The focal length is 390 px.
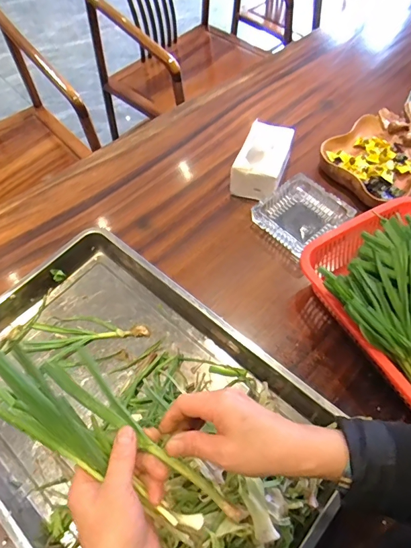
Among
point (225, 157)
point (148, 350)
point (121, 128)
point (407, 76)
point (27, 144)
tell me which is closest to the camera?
point (148, 350)

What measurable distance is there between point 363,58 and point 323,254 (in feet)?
2.30

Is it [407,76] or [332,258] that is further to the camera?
[407,76]

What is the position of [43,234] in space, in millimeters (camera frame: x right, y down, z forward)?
(-333, -82, 808)

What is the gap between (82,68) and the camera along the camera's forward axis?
2.21m

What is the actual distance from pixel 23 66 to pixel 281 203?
115.6 cm

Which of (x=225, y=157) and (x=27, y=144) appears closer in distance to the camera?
(x=225, y=157)

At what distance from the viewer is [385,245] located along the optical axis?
0.57 meters

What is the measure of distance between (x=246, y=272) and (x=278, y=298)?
0.08 meters

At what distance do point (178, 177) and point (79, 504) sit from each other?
0.69 meters

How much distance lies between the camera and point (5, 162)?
4.607 ft

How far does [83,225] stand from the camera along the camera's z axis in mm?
806

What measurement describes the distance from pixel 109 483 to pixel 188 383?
31.9 cm

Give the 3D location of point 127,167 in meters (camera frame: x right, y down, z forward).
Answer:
(-0.179, -0.243, 0.895)

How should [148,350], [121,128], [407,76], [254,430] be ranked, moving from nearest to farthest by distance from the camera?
[254,430] < [148,350] < [407,76] < [121,128]

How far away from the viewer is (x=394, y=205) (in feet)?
2.30

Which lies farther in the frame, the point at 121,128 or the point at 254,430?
the point at 121,128

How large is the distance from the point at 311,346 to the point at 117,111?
1790mm

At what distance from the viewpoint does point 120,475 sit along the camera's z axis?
12.04 inches

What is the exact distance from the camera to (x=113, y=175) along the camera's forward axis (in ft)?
2.90

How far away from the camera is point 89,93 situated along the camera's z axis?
85.10 inches

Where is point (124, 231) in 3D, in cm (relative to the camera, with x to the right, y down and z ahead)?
(-16.3, -8.6, 78.9)

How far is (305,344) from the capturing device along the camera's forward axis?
65.8 cm
